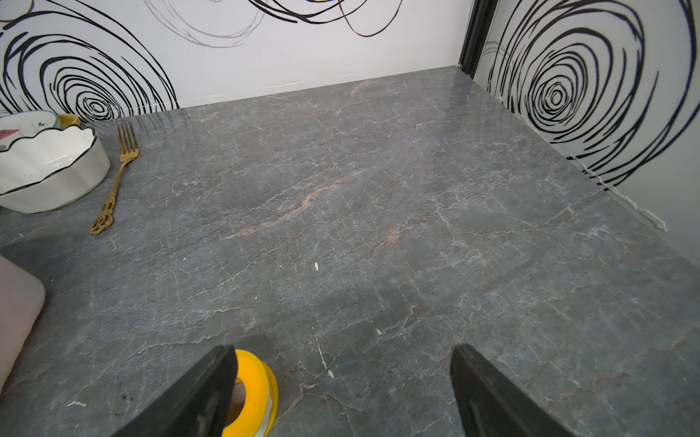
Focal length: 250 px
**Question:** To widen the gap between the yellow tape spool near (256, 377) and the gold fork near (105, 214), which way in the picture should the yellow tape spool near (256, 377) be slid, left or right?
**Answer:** right

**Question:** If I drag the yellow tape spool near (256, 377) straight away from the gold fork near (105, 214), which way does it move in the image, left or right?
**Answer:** right

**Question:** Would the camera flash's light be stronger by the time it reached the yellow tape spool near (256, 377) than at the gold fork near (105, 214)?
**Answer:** yes

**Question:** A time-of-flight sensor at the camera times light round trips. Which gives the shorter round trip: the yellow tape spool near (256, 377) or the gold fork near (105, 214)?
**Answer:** the yellow tape spool

